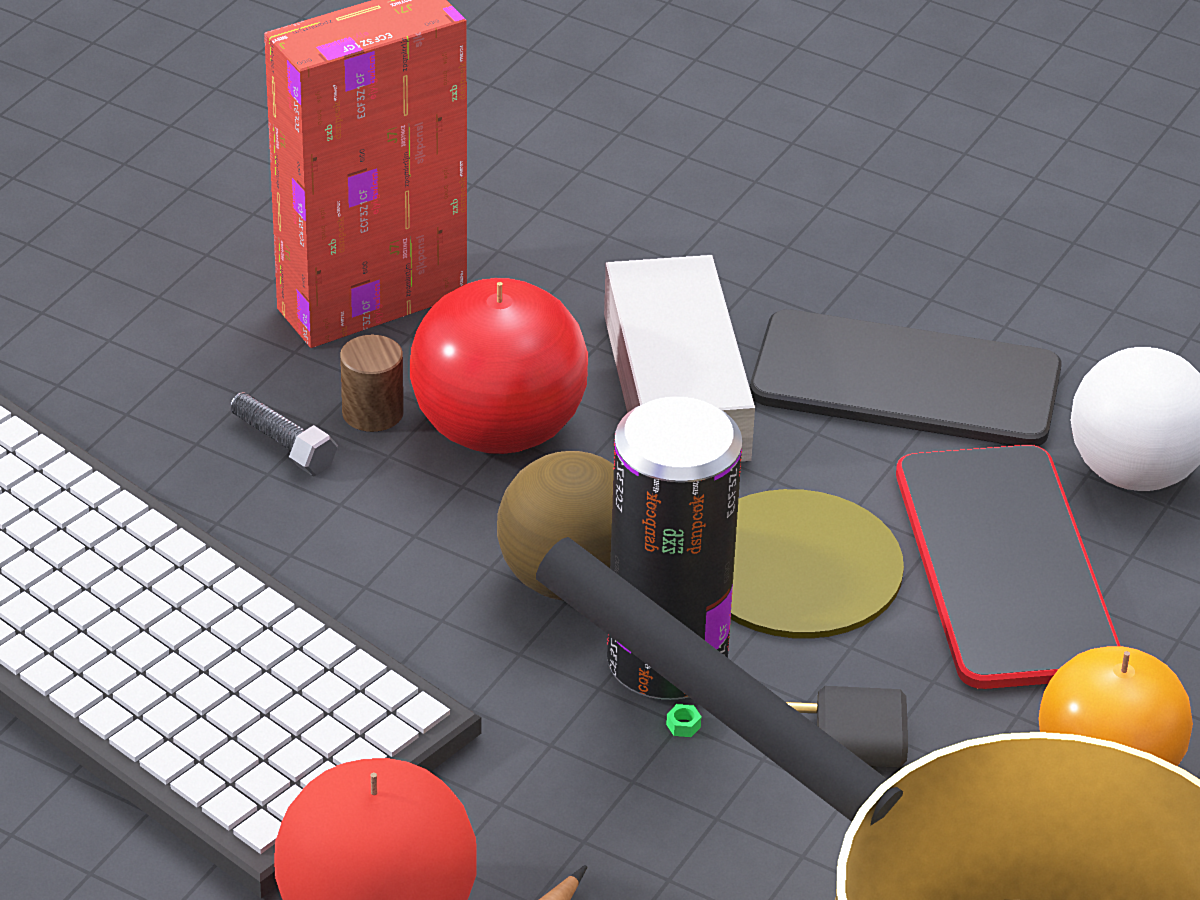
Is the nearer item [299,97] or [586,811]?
[586,811]

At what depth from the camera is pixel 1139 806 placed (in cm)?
135.8

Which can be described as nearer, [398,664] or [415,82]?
[398,664]

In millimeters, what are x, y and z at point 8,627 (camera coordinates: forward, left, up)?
(1495, 258, -77)

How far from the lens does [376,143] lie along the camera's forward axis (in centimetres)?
161.8

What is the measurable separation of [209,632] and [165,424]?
161mm

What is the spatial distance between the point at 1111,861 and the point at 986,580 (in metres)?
0.199

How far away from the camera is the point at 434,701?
1.467 m

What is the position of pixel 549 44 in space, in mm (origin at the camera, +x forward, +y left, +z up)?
(1881, 28, 222)

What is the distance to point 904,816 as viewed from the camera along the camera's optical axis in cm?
134.8

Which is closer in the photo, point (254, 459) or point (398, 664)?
point (398, 664)

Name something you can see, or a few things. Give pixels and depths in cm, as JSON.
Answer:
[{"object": "cylinder", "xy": [372, 383], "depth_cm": 160.8}, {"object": "can", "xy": [675, 523], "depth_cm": 142.3}]

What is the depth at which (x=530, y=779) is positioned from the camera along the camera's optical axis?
1457 mm

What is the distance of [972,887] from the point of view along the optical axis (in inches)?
55.04

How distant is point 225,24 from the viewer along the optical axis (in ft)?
6.194

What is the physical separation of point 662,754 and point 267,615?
0.185 metres

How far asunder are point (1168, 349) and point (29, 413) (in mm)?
554

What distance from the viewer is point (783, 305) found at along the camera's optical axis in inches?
67.29
